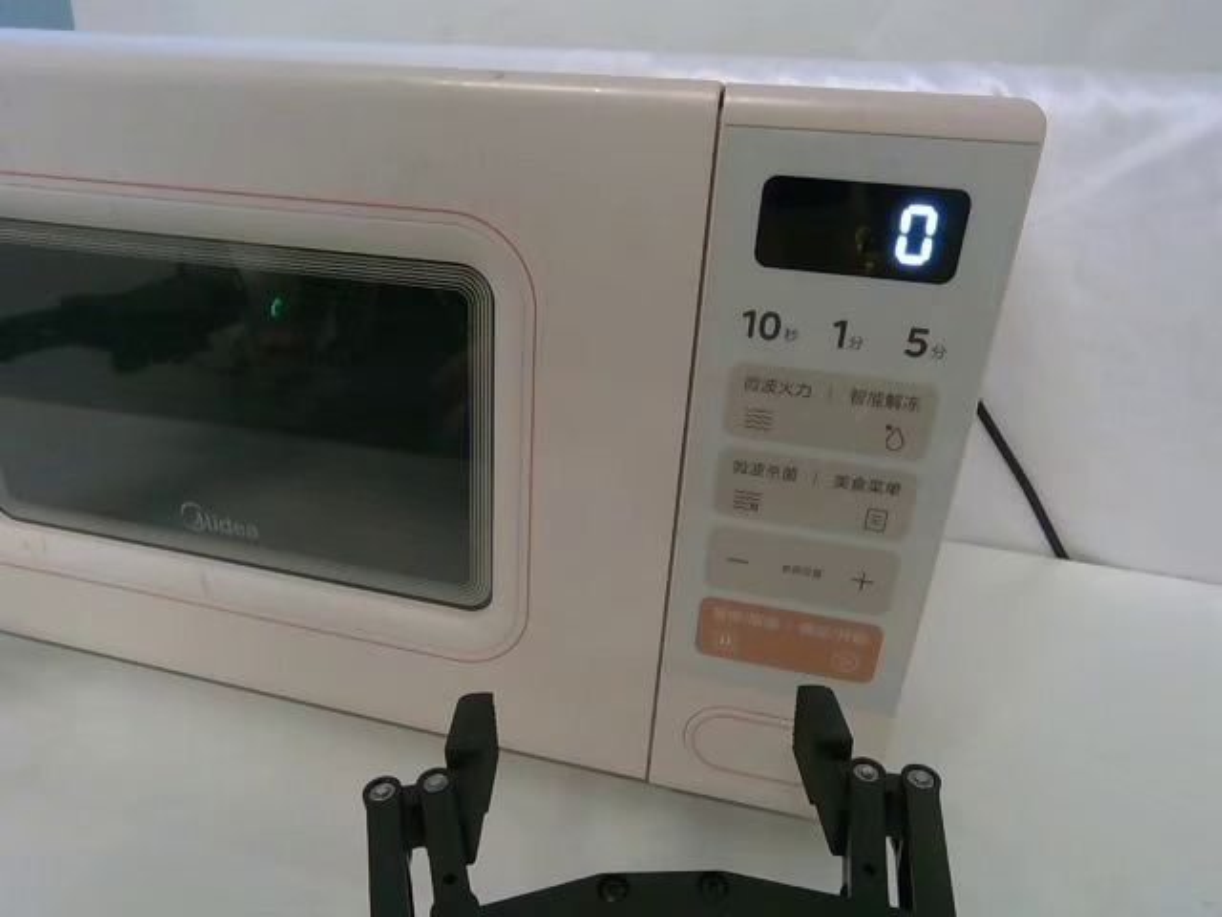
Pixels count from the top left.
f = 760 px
Q: gripper aperture needed for the display?
A: The real-world width of the display is close to 0.024 m.
Q: Does the button or the panel sit farther from the camera?
A: Between the button and the panel, the more distant from the lens is the button.
Q: Who is nearer to the camera, the display or the orange key?
A: Of the display and the orange key, the lower depth value goes to the display.
